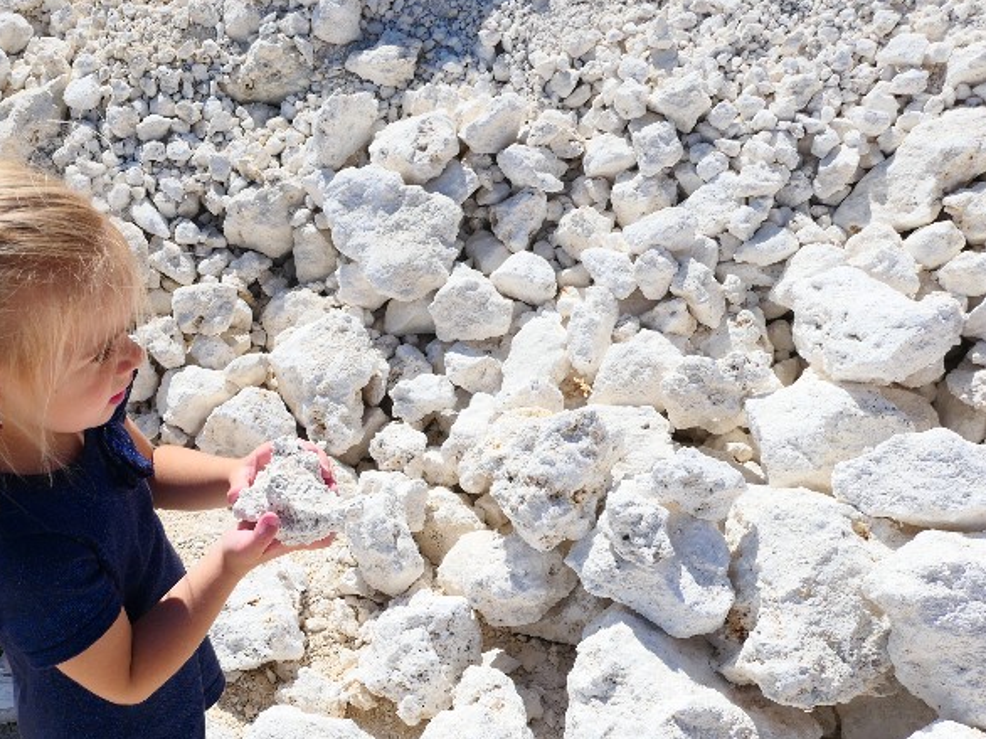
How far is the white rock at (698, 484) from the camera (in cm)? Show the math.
Endpoints: (652, 463), (735, 500)
True size ≈ 16.7 cm
Size in pixels = √((735 − 652)² + (500 − 463)²) = 91 px
Focal length ≈ 1100 px
Distance from the camera = focal length × true size ÷ size in pixels = 1100 × 16.7 ÷ 91 = 201.9 cm
